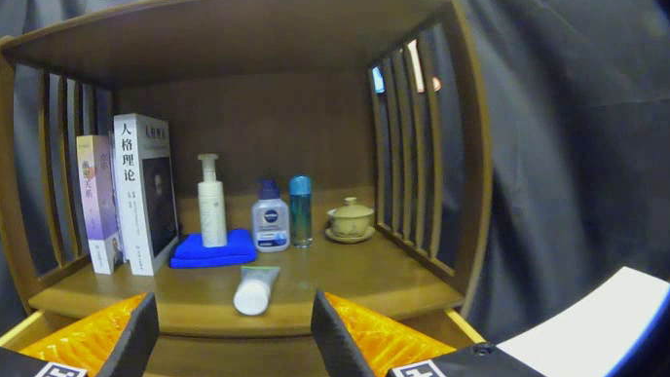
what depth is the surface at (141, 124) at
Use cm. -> 38.5
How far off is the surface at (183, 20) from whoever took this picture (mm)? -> 295
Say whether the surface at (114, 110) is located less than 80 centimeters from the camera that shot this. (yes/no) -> Yes.
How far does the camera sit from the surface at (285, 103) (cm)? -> 60.5
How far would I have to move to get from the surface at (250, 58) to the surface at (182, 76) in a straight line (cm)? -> 14.9
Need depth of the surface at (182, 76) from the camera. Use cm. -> 51.5
